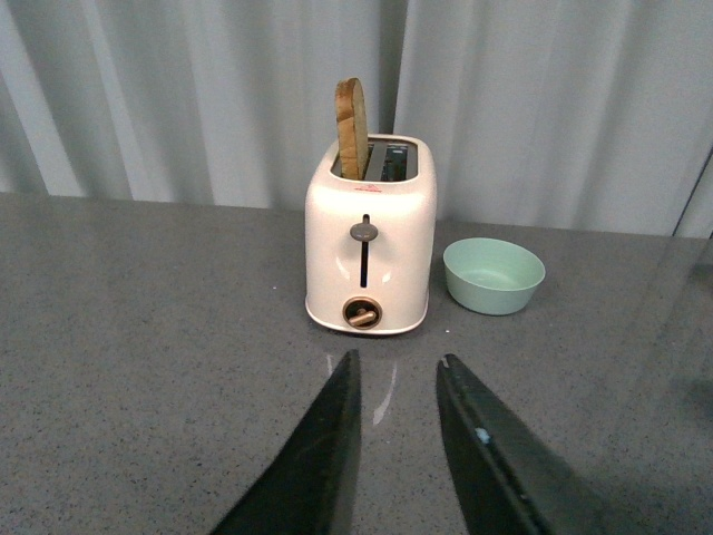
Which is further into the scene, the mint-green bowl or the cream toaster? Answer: mint-green bowl
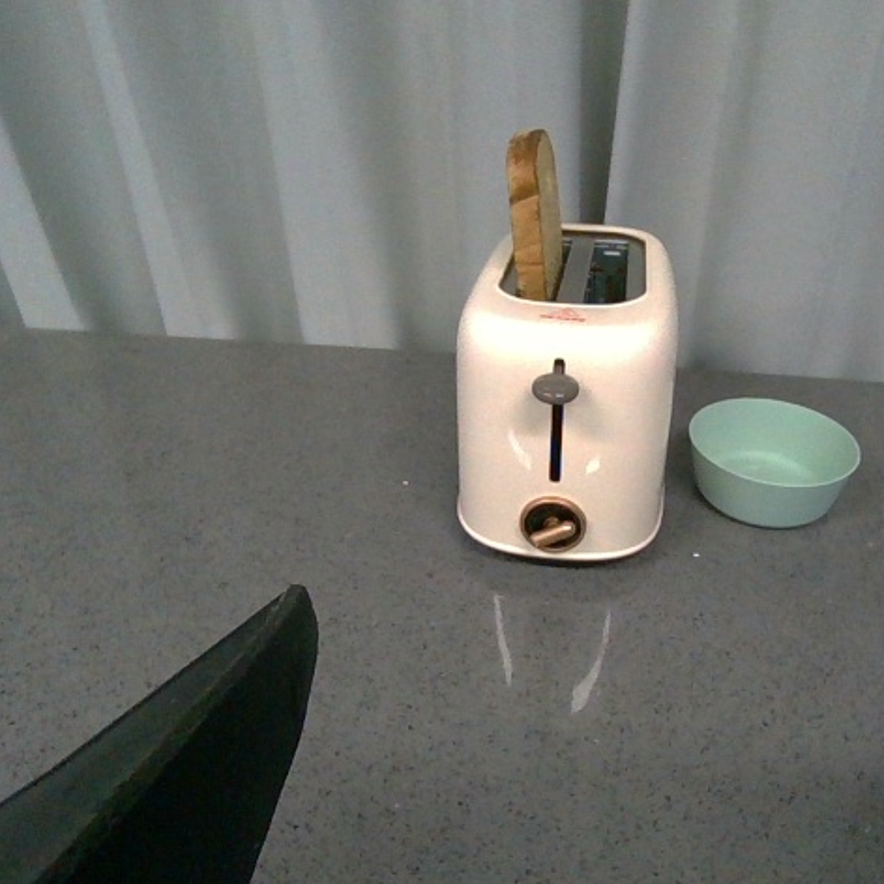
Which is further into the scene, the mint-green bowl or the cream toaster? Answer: mint-green bowl
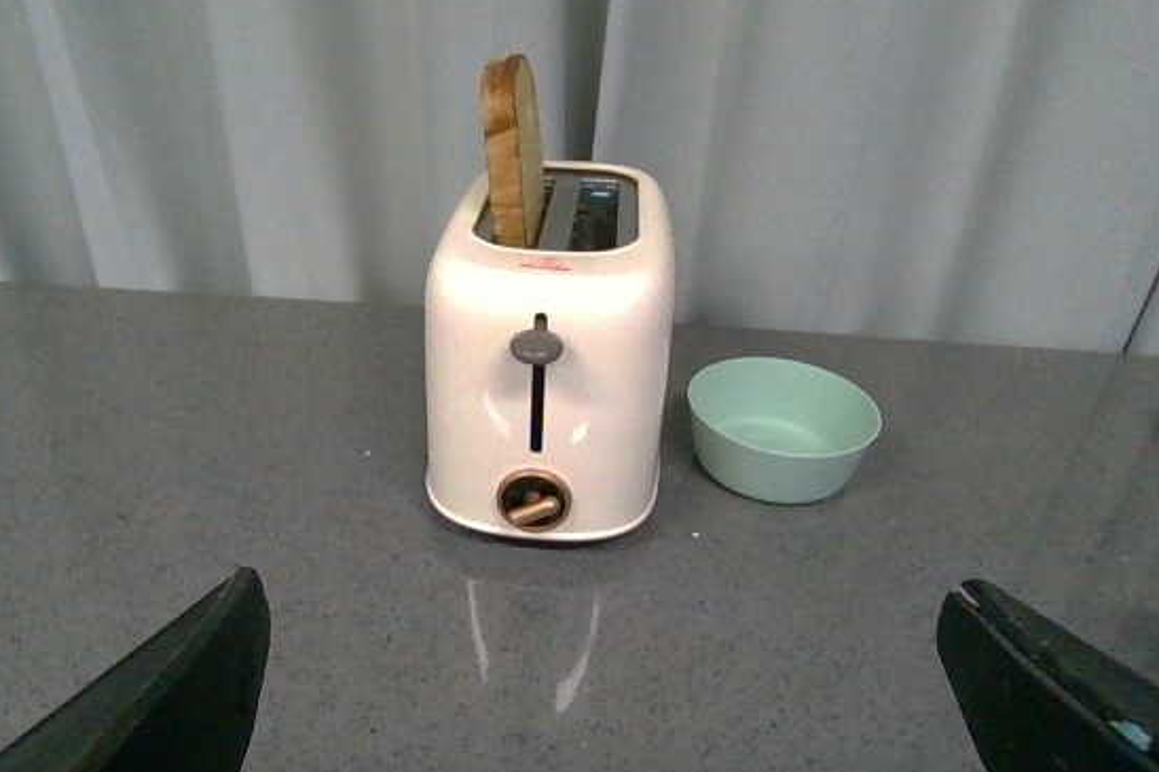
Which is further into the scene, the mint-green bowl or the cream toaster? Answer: mint-green bowl
